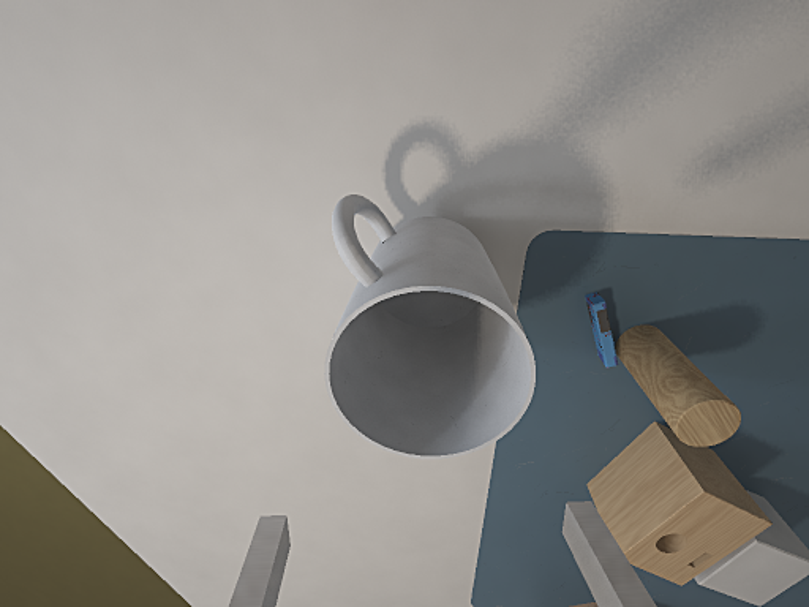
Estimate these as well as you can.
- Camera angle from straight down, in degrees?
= 26
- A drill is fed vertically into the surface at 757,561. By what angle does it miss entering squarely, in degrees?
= 0
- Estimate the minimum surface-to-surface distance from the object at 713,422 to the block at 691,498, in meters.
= 0.06
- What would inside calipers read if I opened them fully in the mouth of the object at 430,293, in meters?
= 0.09
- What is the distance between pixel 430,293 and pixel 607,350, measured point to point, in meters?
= 0.13
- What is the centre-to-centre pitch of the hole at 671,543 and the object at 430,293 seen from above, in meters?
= 0.24
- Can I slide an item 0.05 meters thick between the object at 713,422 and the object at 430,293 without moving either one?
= yep
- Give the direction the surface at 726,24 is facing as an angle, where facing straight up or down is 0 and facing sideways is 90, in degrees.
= 0
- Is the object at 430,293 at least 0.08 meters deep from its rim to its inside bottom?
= yep
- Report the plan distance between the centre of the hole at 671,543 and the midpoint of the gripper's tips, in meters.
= 0.25
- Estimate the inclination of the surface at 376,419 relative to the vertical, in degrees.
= 1
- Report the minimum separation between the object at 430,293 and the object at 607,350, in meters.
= 0.06
